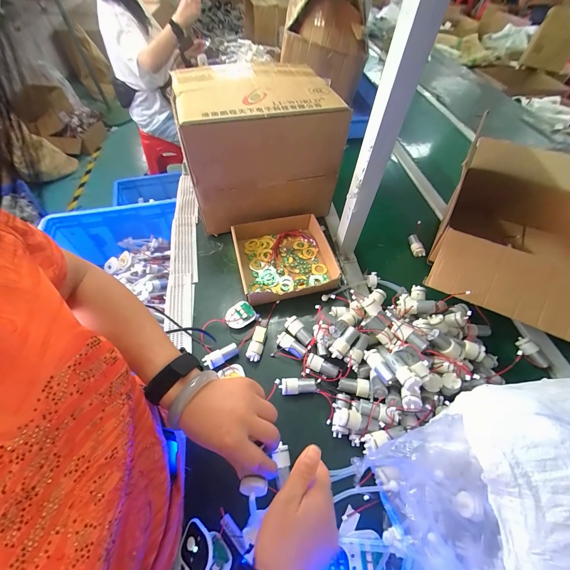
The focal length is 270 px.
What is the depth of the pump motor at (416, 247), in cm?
70.1
